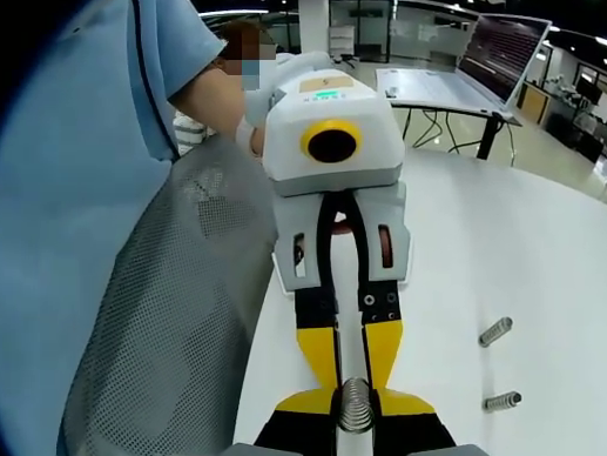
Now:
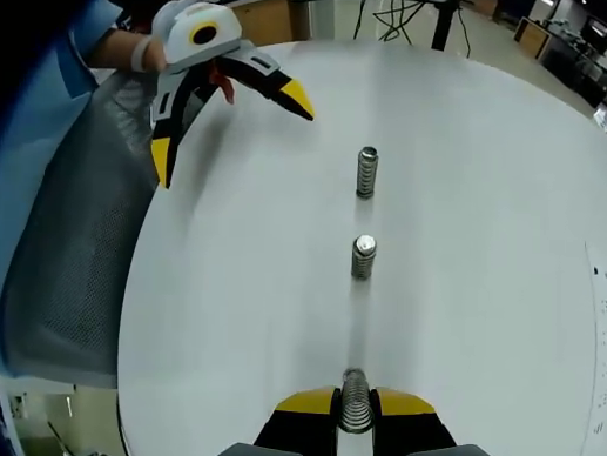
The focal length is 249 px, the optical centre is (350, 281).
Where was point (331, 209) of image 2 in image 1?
[462, 357]
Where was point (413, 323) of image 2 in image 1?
[518, 434]
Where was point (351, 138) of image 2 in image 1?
[463, 283]
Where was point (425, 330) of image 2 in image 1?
[525, 437]
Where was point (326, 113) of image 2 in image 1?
[435, 252]
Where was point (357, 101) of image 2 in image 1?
[456, 239]
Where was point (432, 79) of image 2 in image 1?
[501, 205]
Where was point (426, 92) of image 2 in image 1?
[502, 223]
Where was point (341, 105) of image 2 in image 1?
[444, 243]
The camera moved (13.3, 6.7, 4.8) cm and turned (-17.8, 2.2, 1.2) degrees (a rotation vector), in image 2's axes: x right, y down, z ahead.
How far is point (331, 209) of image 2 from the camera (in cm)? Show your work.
Same point in image 1: (462, 357)
Lens distortion: too large to triangulate
Estimated depth ~ 21.9 cm
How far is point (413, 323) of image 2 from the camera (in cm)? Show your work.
Same point in image 1: (518, 434)
Lens distortion: too large to triangulate
Estimated depth ~ 19.4 cm
